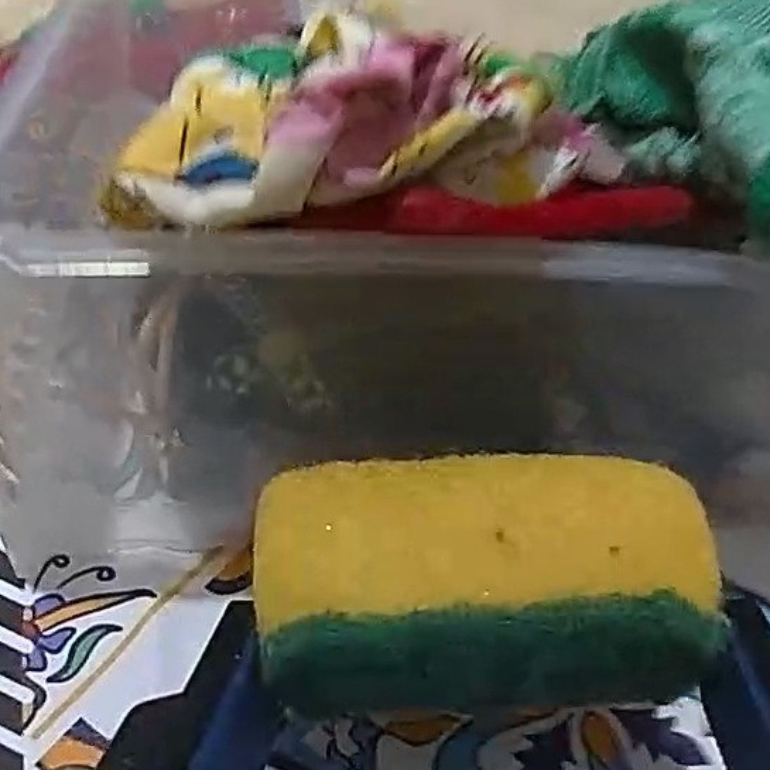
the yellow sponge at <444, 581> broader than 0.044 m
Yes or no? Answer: No.
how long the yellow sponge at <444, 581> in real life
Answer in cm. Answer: 6 cm.
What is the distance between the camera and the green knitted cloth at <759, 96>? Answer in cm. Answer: 13 cm.
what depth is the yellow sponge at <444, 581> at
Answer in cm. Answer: 10 cm.
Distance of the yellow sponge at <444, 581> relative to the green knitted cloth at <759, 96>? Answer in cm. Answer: 9 cm.
